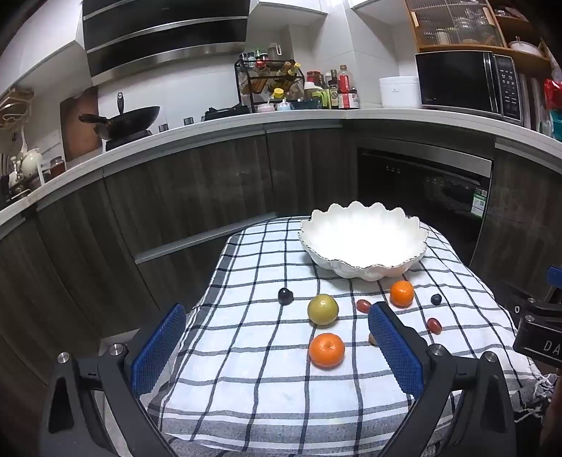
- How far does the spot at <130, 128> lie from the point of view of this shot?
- Approx. 0.673 m
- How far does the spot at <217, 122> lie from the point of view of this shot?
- Approx. 0.642 m
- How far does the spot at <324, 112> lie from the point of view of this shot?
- Approx. 0.789 m
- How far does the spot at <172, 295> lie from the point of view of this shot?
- Approx. 0.805 m
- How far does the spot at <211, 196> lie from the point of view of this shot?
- Approx. 0.751 m
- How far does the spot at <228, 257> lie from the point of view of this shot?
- Approx. 0.517 m
